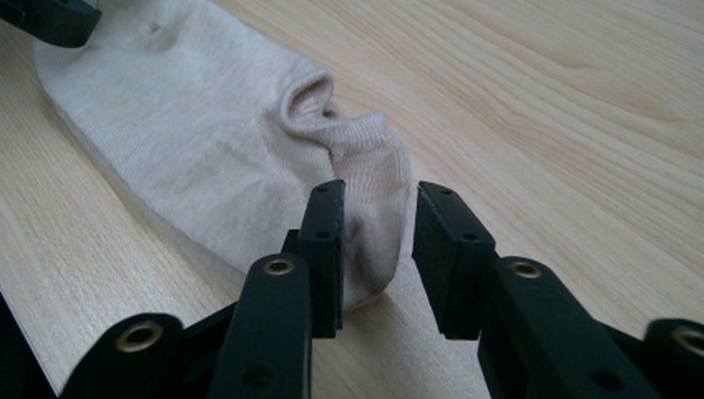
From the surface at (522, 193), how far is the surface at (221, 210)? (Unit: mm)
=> 118 millimetres
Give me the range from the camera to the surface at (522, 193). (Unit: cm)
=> 14.9 centimetres
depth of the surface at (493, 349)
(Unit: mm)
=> 66 millimetres
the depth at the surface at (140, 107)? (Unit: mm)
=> 150 millimetres
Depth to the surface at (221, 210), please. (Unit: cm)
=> 11.6 centimetres
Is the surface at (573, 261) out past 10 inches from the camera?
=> no
